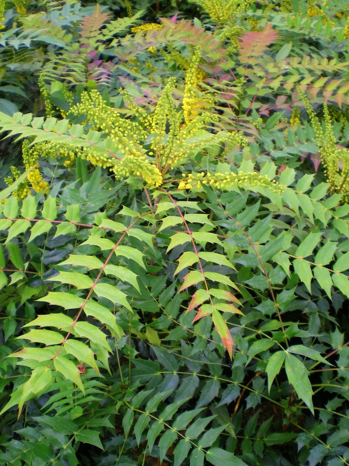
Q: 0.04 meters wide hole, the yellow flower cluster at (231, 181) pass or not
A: yes
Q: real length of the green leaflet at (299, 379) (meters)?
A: My estimate is 0.083 meters.
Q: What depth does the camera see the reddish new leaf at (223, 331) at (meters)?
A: I'd estimate 0.575 meters.
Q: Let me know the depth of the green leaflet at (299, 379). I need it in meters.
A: 0.584 meters or so.
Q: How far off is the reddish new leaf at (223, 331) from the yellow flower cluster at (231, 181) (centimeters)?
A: Roughly 23.5 centimeters.
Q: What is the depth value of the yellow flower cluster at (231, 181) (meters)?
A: It's roughly 0.689 meters from the lens.
